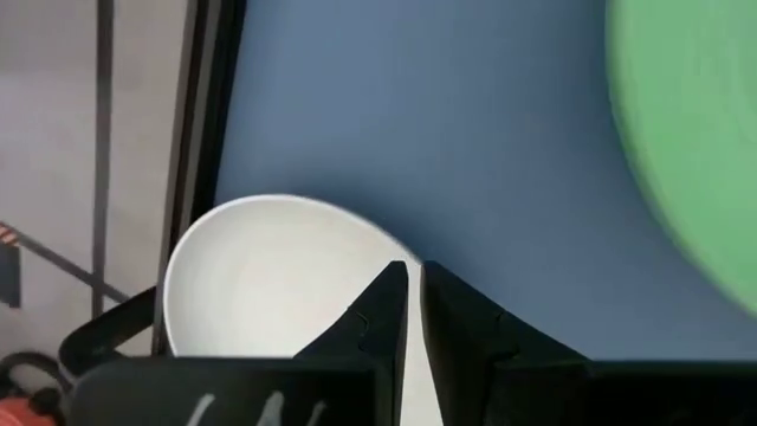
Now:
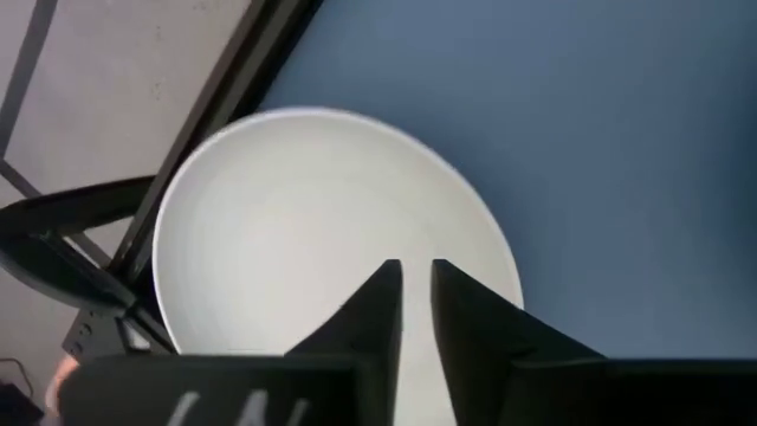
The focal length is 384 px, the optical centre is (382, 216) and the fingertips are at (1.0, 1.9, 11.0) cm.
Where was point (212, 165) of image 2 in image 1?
[198, 247]
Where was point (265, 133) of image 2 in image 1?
[232, 217]
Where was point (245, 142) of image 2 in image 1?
[219, 226]
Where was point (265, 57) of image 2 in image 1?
[198, 164]
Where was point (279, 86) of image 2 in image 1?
[222, 183]
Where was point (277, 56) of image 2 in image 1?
[210, 159]
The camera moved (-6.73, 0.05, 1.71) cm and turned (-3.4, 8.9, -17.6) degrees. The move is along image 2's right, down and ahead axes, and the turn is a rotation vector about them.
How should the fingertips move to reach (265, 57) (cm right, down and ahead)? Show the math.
In image 1: (198, 164)
Lens distortion: small
Corrected for the turn = (198, 164) rotated by (3.4, -8.9, 17.6) degrees = (147, 66)
Parallax in x = 147 - 265 = -118 px
Pixels from centre = 147 - 382 = -235 px
Depth = (focal length × move right - pixels from centre × move ahead) / parallax = (384 × (-6.73) - (-235) × 1.71) / (-118) = (-2584.32 - (-401.85)) / (-118) = -2182.47 / (-118) = 18.5 cm
Right of the camera = (x - centre x) × depth / focal length = (265 - 382) × 18.5 / 384 = -5.6 cm
Down from the camera = (y - centre y) × depth / focal length = (57 - 216) × 18.5 / 384 = -7.7 cm
Offset = (right, down, depth) - fingertips = (-5.6, -7.7, 18.5) - (1.0, 1.9, 11.0) = (-6.6, -9.6, 7.5) cm
Between the fingers? no
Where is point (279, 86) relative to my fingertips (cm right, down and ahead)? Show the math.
In image 1: (222, 183)
Lens distortion: small
Corrected for the turn = (222, 183) rotated by (3.4, -8.9, 17.6) degrees = (169, 96)
Parallax in x = 169 - 279 = -110 px
Pixels from centre = 169 - 382 = -213 px
Depth = (focal length × move right - pixels from centre × move ahead) / parallax = (384 × (-6.73) - (-213) × 1.71) / (-110) = (-2584.32 - (-364.23)) / (-110) = -2220.09 / (-110) = 20.2 cm
Right of the camera = (x - centre x) × depth / focal length = (279 - 382) × 20.2 / 384 = -5.4 cm
Down from the camera = (y - centre y) × depth / focal length = (86 - 216) × 20.2 / 384 = -6.8 cm
Offset = (right, down, depth) - fingertips = (-5.4, -6.8, 20.2) - (1.0, 1.9, 11.0) = (-6.4, -8.7, 9.2) cm
Between the fingers? no
